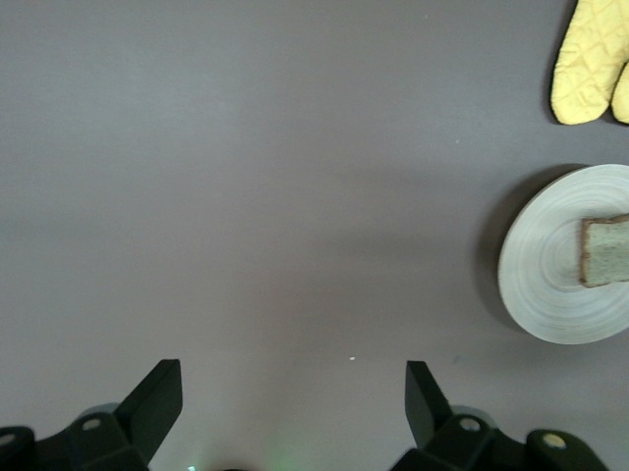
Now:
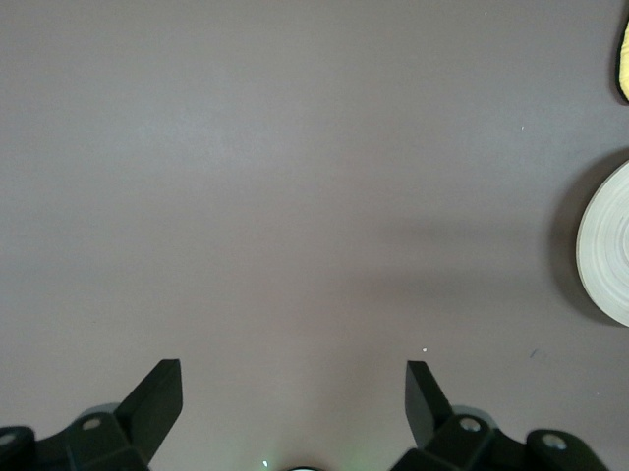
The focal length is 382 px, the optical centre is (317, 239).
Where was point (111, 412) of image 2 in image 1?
on the gripper
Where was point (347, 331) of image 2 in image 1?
[275, 339]
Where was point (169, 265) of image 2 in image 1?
[81, 273]
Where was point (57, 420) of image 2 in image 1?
out of view
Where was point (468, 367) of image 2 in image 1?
[393, 372]
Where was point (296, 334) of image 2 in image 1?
[222, 342]
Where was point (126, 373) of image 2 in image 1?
[37, 384]
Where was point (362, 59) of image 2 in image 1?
[293, 58]
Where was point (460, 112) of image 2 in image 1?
[395, 122]
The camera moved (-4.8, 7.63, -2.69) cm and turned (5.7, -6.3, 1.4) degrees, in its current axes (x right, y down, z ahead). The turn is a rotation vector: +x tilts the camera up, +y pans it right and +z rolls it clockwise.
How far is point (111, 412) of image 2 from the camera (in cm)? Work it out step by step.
Match in image 1: it moves with the camera, so can't triangulate
Estimated depth ~ 11.3 cm
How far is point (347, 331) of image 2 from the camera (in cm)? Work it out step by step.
Match in image 1: (275, 339)
Lens distortion: small
With the camera's turn undone = (275, 339) rotated by (-5.7, 6.3, -1.4) degrees = (320, 381)
Parallax in y = 381 - 331 = 50 px
Pixels from centre = 381 - 239 = 142 px
Depth = (focal length * move down - pixels from centre * move ahead) / parallax = (382 * 7.63 - 142 * (-2.69)) / 50 = (2914.66 - (-381.98)) / 50 = 3296.64 / 50 = 65.9 cm
